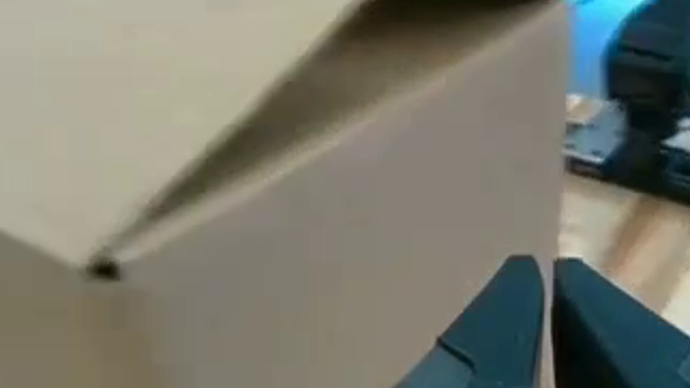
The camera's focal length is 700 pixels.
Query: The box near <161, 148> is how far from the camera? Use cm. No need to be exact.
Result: 20
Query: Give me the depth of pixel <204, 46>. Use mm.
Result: 228
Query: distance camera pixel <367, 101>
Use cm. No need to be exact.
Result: 24
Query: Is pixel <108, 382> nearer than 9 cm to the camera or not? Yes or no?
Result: No.
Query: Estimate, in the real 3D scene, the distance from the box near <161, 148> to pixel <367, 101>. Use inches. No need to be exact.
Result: 3
